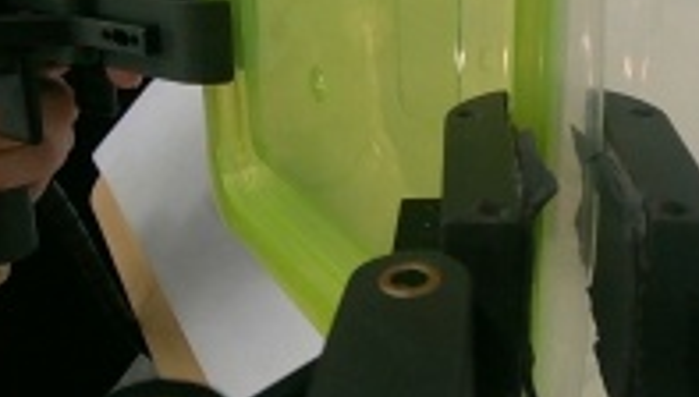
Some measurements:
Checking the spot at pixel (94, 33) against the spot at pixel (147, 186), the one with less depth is the spot at pixel (94, 33).
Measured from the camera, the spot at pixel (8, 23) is 0.223 meters away.
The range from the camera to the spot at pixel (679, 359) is 0.072 meters.
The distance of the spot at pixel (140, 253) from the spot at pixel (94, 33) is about 0.229 meters.
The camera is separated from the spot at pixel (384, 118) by 0.193 meters.
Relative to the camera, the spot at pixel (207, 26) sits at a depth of 0.219 meters.
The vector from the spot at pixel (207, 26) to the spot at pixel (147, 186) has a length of 0.251 meters.
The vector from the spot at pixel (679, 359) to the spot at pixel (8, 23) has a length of 0.205 meters.
